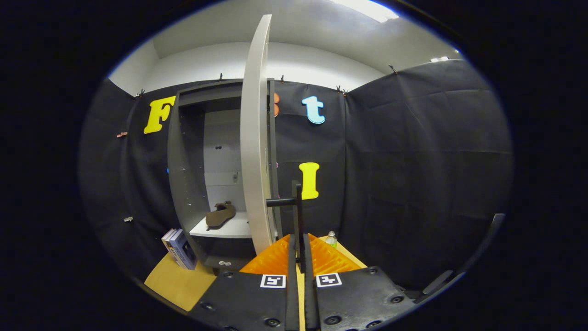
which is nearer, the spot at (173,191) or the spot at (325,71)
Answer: The spot at (173,191).
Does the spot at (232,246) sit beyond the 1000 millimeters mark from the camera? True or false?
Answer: False.
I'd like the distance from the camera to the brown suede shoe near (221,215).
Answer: 493 millimeters.
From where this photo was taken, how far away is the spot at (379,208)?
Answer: 904 millimeters.
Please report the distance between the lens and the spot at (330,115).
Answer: 1112 millimeters.
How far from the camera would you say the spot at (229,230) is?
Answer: 445 millimeters.
